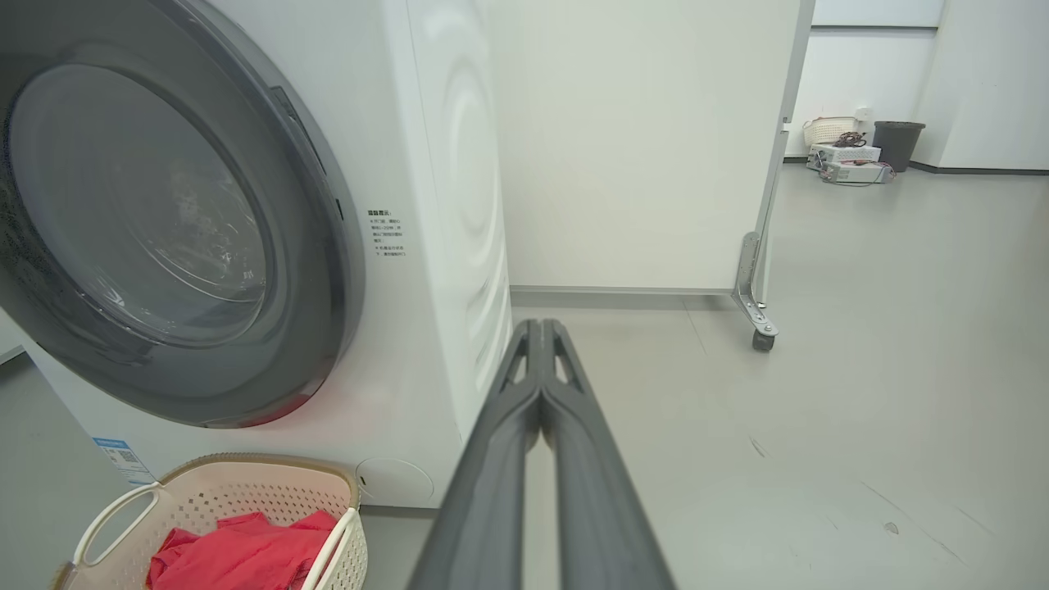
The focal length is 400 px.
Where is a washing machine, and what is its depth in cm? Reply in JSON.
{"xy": [355, 296], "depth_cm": 39.2}
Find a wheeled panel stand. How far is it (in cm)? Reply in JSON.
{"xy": [766, 330], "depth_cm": 87.0}
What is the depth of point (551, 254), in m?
1.048
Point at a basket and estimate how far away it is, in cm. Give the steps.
Location: (824, 129)
Edges: (804, 135), (857, 122)
Size in pixels = sqrt((857 - 804)**2 + (135 - 122)**2) = 55 px
Actual size ~ 36.4 cm
Distance = focal length * actual size / size in pixels = 400 * 36.4 / 55 = 264.7 cm
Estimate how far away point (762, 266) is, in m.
0.951
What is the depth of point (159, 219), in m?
0.436
